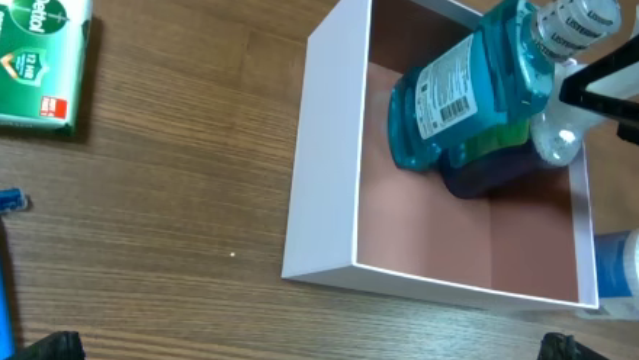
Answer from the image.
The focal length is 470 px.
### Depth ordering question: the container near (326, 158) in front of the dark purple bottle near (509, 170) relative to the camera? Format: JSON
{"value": true}

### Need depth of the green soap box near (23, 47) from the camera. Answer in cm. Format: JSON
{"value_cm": 24.9}

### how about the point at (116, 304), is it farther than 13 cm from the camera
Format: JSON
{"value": true}

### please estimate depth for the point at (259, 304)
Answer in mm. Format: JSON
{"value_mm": 299}

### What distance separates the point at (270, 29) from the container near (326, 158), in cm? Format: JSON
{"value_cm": 13.1}

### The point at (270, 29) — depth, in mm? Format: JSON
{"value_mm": 359}

